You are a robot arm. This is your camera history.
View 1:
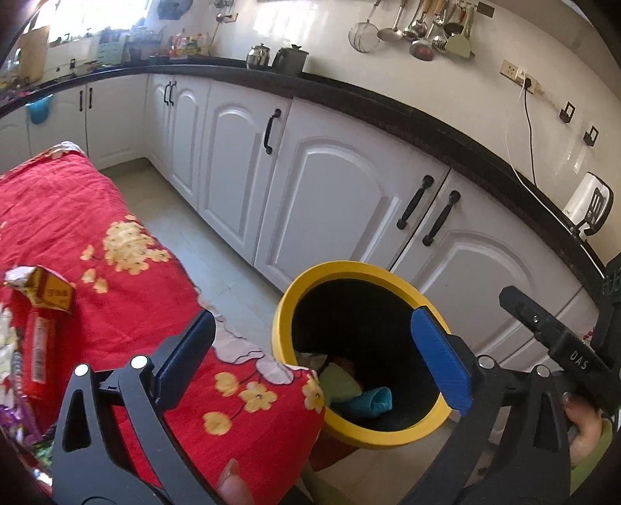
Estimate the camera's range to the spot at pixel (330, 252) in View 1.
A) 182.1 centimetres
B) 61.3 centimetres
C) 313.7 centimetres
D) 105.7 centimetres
B
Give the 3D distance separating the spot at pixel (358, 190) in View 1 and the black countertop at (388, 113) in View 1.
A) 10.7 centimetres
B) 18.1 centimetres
B
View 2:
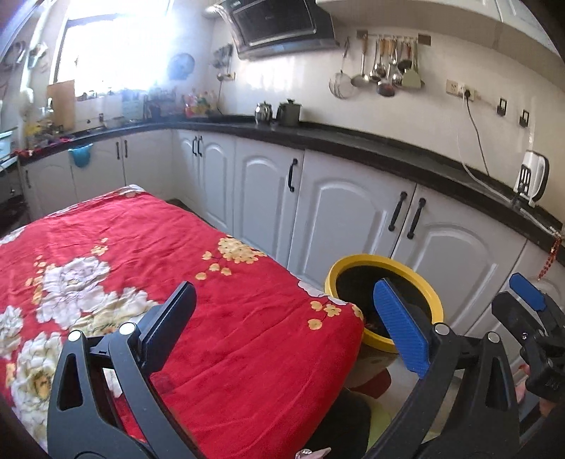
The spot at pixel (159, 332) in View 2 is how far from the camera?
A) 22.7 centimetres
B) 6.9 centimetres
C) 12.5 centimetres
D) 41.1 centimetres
B
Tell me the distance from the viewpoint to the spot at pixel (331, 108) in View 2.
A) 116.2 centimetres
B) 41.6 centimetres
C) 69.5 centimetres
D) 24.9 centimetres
A
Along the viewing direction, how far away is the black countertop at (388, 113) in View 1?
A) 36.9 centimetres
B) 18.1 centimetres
A
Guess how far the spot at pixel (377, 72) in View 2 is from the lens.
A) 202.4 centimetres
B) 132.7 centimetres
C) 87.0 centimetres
C
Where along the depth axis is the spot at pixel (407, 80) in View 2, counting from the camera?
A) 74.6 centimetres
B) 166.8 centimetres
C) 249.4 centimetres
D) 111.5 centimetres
A
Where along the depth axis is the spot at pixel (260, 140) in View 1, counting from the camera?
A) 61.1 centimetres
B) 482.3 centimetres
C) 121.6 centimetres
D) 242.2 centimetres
A
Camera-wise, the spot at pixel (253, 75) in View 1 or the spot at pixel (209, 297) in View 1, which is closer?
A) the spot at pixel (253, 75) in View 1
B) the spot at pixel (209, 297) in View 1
A
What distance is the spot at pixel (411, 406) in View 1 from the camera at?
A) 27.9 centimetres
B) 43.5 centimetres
A
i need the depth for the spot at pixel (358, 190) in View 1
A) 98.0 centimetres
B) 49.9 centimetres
B
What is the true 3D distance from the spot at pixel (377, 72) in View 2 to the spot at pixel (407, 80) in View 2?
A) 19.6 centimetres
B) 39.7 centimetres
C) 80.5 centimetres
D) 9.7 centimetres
A
